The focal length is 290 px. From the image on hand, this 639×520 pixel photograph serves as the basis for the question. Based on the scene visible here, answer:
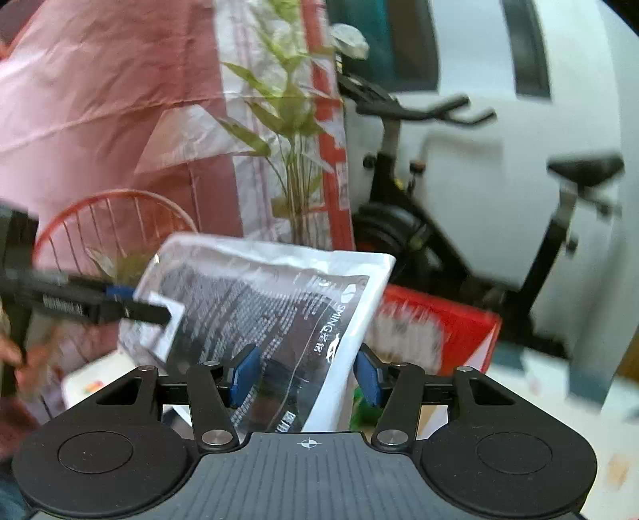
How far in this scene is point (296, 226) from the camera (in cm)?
81.2

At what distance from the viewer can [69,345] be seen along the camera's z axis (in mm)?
443

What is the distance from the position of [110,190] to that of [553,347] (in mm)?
1439

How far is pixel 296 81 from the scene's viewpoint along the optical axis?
0.654 metres

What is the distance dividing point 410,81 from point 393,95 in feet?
0.430

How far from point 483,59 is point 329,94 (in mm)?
720

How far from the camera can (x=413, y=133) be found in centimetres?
103.8

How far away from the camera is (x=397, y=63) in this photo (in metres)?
1.063

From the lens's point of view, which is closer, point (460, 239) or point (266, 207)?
point (266, 207)

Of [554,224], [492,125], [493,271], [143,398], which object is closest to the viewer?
[143,398]

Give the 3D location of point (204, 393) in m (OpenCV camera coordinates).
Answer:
(-0.027, 0.030, 0.072)

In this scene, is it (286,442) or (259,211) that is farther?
(259,211)

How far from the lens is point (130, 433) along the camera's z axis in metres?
0.051

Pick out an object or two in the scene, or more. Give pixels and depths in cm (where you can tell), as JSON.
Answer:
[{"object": "red-and-white plastic sheet", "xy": [99, 101], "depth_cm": 36.5}, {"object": "red wire basket", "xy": [115, 224]}, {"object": "green plant", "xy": [287, 132], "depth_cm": 69.3}, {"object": "red box", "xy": [442, 328], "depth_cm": 36.0}]

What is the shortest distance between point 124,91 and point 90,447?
592mm

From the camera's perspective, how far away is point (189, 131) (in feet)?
1.707

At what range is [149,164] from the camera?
0.485 meters

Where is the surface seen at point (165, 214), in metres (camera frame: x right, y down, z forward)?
(-0.281, -0.130, 0.543)
